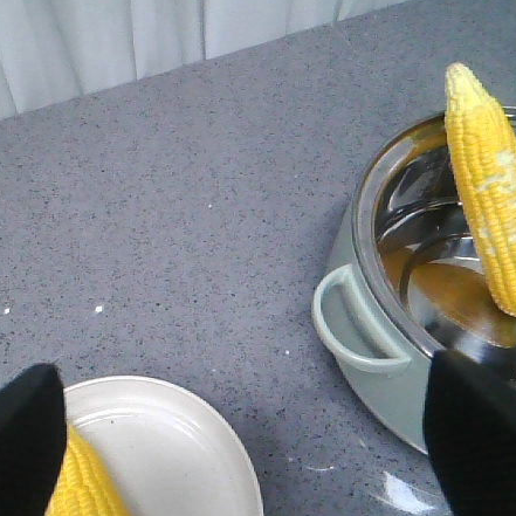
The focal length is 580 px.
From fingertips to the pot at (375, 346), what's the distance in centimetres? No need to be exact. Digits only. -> 24
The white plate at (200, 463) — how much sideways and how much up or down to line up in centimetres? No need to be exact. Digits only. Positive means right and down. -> -3, 20
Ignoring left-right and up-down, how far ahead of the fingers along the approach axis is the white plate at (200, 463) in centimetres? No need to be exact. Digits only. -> 20
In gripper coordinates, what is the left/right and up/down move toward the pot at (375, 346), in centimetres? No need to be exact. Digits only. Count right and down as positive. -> 8, 11
